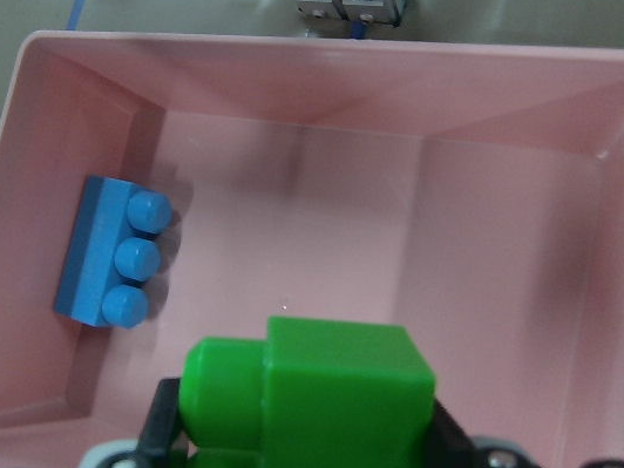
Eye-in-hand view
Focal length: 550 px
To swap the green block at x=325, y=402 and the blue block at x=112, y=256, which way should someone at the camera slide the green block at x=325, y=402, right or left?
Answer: left
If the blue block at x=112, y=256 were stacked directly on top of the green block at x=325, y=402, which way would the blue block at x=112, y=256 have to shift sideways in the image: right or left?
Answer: right
